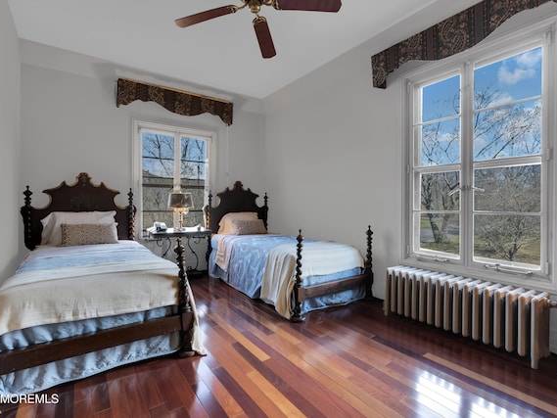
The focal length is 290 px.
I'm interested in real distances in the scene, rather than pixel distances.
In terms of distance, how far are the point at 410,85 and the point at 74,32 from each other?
150 inches

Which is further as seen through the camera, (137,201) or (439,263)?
(137,201)

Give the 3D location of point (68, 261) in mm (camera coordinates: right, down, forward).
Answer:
(-1781, 447, 2429)

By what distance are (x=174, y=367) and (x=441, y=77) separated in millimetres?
3553

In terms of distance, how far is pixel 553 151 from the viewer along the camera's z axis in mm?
2216

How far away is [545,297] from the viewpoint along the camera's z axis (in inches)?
83.3

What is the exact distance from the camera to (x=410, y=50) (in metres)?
2.94

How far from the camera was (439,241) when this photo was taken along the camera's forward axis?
3011 millimetres

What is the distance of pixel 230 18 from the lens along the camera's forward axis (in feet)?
9.85

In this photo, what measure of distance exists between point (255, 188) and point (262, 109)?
4.97ft

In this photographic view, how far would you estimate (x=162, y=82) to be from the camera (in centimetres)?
440

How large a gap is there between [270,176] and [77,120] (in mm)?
3045

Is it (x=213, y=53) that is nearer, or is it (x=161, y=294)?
(x=161, y=294)

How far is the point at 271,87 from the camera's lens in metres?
4.92

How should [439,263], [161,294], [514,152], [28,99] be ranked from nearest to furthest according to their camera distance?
[161,294], [514,152], [439,263], [28,99]

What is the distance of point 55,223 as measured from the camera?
356cm

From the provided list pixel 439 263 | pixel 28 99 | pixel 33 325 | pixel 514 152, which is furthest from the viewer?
pixel 28 99

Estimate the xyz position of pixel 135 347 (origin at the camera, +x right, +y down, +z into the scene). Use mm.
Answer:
(-1019, 983, 2053)

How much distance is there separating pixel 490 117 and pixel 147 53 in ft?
12.9

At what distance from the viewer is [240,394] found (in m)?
1.73

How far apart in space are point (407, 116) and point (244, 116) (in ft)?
9.86

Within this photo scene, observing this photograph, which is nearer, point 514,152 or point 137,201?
point 514,152

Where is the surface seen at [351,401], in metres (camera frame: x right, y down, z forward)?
(0.42, 1.10, 1.67)
